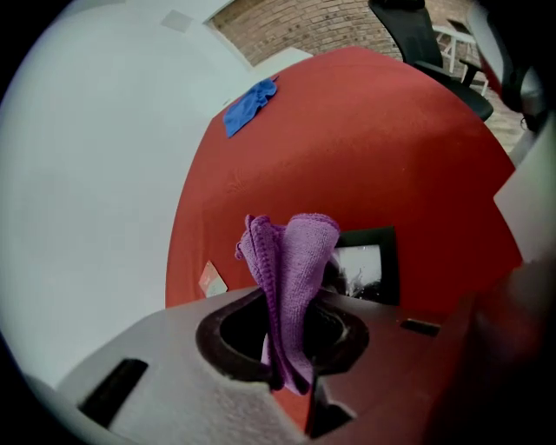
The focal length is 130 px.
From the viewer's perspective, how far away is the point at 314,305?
2.68 inches

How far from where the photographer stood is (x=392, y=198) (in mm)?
111

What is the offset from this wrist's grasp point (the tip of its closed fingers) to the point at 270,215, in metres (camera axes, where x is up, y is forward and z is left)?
(0.063, 0.073, 0.020)

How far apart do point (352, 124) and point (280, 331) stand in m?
0.262

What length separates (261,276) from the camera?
8.0 cm

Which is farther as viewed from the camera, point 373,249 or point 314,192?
point 314,192

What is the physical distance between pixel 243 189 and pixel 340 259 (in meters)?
0.195

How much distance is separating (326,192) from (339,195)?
0.017 m

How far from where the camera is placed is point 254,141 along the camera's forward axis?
0.270 meters

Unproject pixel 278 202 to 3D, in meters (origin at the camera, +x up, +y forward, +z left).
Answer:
(0.028, 0.182, 0.002)

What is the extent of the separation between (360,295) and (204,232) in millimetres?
286

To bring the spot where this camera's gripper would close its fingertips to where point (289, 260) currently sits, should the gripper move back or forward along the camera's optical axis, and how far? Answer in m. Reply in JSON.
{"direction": "back", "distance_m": 0.028}

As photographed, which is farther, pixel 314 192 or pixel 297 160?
pixel 297 160

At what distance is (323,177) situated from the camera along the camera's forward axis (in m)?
0.158

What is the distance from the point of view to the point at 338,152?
0.158m

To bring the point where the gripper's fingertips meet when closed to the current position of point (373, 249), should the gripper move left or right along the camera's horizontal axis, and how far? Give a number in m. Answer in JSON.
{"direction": "right", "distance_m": 0.076}

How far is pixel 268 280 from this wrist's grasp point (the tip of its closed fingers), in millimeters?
39

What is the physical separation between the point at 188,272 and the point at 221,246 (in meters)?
0.133

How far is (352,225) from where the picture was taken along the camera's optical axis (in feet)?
0.413

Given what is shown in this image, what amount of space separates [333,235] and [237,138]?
0.370 metres

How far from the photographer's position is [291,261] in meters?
0.081

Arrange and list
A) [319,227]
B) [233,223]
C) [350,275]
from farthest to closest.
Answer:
[233,223] → [350,275] → [319,227]

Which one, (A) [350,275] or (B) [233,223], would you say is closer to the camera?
(A) [350,275]

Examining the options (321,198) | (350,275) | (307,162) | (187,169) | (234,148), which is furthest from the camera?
(187,169)

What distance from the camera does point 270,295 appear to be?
7.6cm

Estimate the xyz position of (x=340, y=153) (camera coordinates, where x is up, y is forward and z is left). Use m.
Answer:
(0.092, 0.156, -0.083)

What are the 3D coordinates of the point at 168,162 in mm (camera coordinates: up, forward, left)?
(228, 384, 423)
